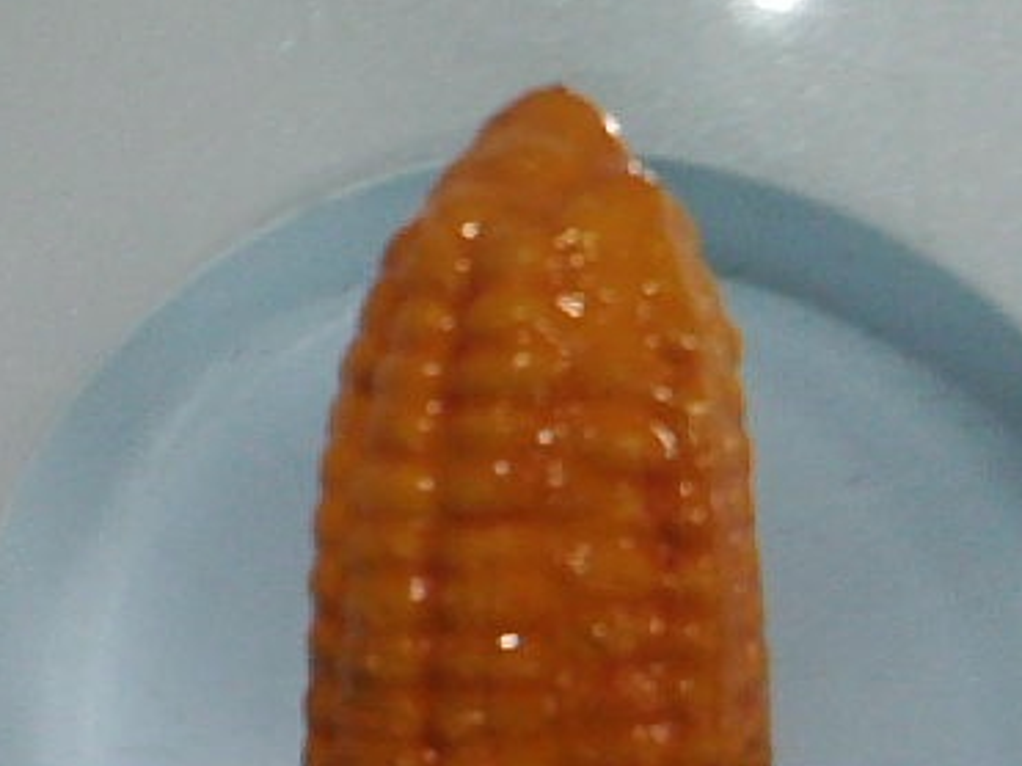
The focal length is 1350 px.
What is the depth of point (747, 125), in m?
0.21
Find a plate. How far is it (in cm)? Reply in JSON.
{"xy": [993, 624], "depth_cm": 20.3}
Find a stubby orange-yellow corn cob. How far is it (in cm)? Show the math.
Location: (538, 748)
Opposite edges: (312, 648), (761, 648)
Size in the image = 761 - 312 = 449 px
Real size ≈ 3.7 cm
Depth = focal length * real size / size in the image = 1350 * 3.7 / 449 = 11.1 cm
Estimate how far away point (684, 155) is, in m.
0.21
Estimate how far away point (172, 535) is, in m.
0.22
